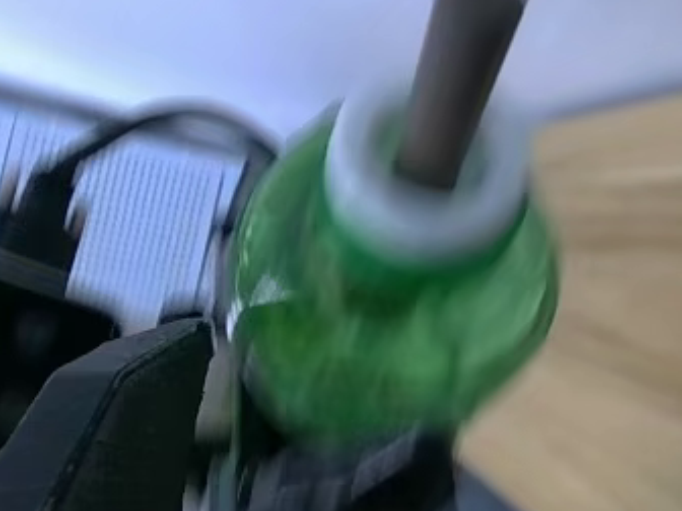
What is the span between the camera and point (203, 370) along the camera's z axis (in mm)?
104

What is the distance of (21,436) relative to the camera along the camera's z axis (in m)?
0.075

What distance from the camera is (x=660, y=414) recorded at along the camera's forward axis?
0.461 meters

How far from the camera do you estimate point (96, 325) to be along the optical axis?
0.199 meters

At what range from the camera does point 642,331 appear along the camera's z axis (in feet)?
1.619

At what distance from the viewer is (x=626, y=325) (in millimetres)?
513

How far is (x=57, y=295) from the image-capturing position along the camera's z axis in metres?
0.194

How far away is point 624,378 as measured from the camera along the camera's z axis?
50.4cm

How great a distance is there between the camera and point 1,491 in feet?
0.220
